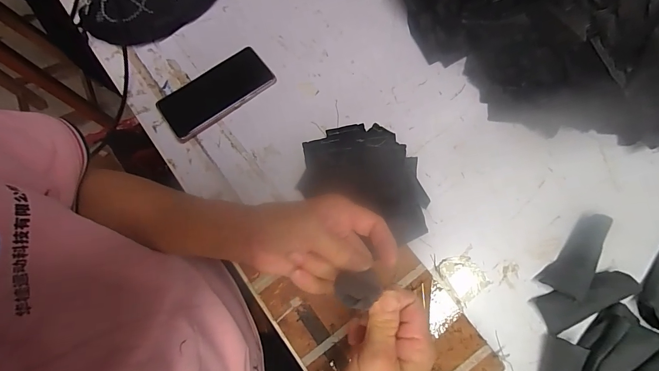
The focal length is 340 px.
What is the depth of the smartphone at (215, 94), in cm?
48.8
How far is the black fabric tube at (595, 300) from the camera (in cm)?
38.2
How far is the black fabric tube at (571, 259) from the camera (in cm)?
39.4
